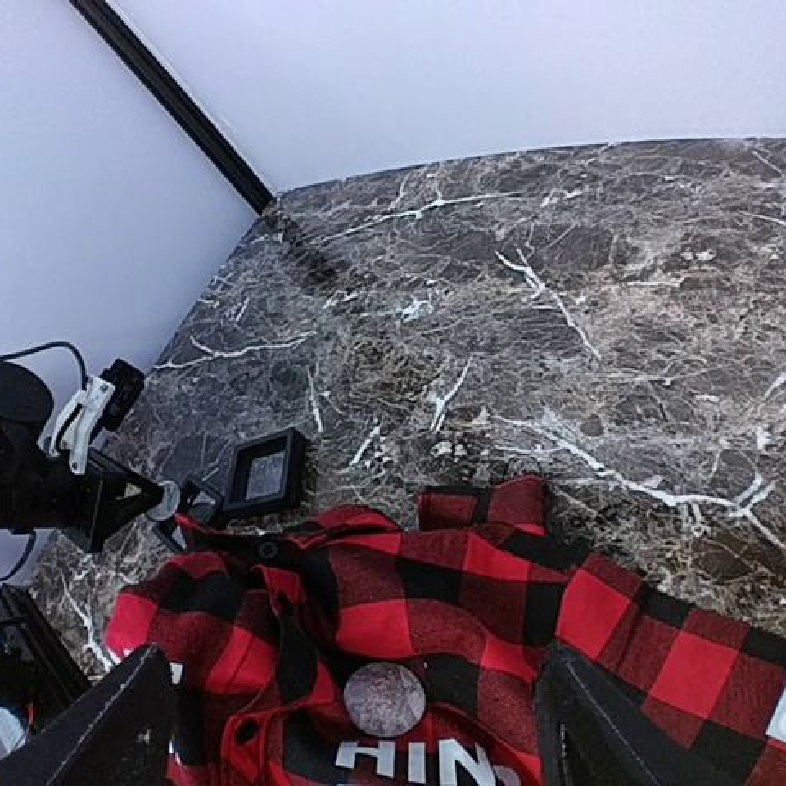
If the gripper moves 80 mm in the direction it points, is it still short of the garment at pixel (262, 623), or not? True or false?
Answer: True
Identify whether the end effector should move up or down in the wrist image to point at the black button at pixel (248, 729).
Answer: down
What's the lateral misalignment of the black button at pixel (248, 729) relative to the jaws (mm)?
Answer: left: 50
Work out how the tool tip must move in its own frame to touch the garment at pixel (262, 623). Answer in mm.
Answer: left: 43 / down: 112 / forward: 110
